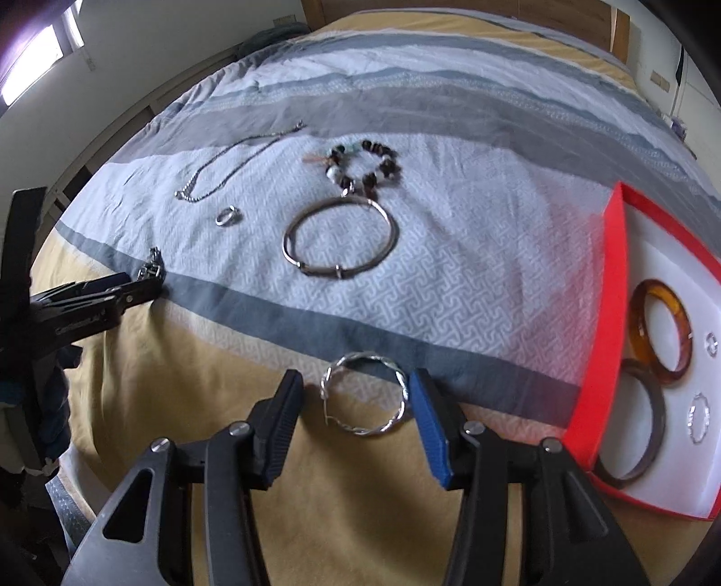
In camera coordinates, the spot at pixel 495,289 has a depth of 0.132 m.
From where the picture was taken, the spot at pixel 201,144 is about 0.307 m away.
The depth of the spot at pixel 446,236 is 0.152 m.
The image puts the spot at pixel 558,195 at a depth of 0.158 m.
